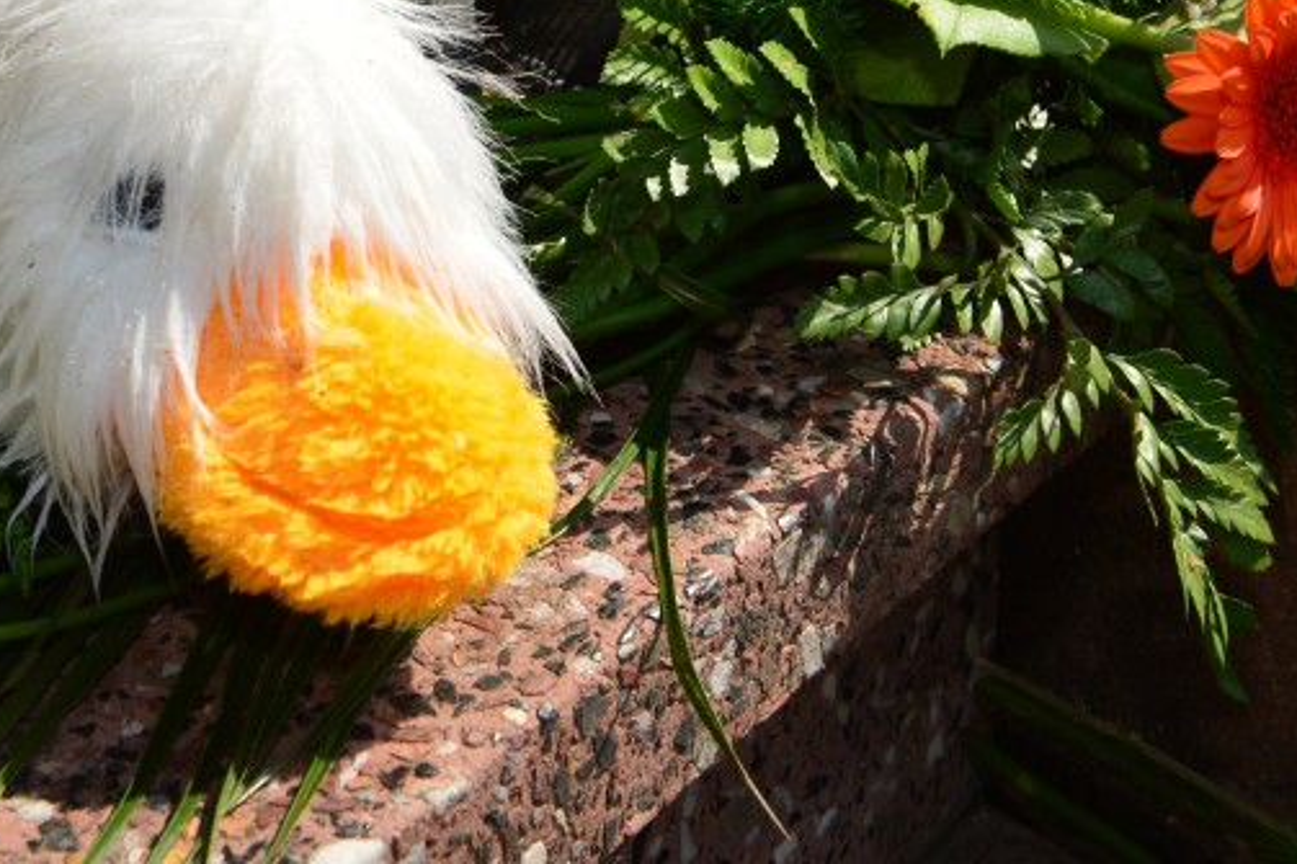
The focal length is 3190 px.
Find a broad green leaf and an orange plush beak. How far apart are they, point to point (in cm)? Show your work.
Broad green leaf: at (965, 6), depth ≈ 99.2 cm
Orange plush beak: at (359, 455), depth ≈ 82.1 cm
Offset across the image ≈ 21.5 cm
Depth offset = 99.2 − 82.1 = 17.1 cm
Distance = √(offset across the image² + depth offset²) = √(21.5² + 17.1²) = 27.5 cm
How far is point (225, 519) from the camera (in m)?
0.83
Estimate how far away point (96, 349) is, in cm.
84.9
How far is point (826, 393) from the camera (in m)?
1.01
